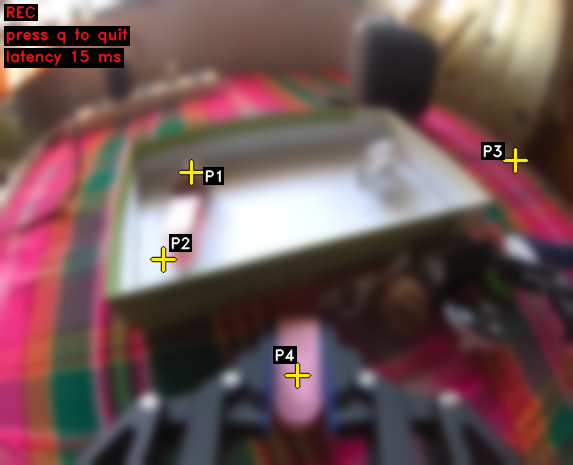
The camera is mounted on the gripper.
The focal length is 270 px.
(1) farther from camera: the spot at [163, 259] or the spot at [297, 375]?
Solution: The farther one is the spot at [163, 259].
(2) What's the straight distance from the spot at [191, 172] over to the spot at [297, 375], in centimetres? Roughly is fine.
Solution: It comes to 14 cm.
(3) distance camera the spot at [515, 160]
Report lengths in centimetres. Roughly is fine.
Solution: The spot at [515, 160] sits about 30 cm away.
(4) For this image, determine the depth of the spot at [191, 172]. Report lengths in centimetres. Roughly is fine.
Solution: Estimated at 17 cm.
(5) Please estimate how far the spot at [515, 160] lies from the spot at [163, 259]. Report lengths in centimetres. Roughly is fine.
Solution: Around 49 cm.
